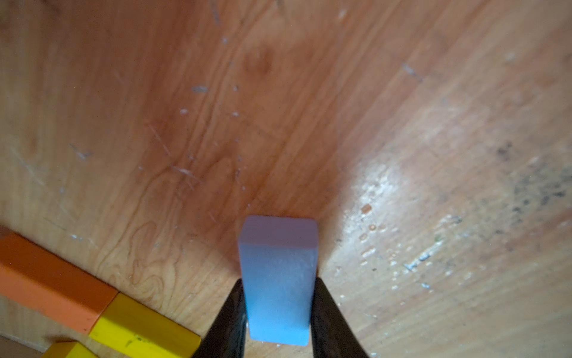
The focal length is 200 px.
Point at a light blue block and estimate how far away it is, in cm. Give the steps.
Pixel: (277, 241)
Edges: (242, 278), (314, 282)
Apparent size = sqrt((314 - 242)**2 + (282 - 278)**2) = 72 px
Actual size ~ 2.8 cm
Distance from the camera = focal length * actual size / apparent size = 200 * 2.8 / 72 = 7.8 cm
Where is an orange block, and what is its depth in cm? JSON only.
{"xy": [42, 281], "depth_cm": 10.6}
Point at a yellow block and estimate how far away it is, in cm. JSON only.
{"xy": [130, 327], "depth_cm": 11.8}
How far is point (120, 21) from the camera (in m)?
0.060
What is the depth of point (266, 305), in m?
0.084
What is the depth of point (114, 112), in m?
0.073
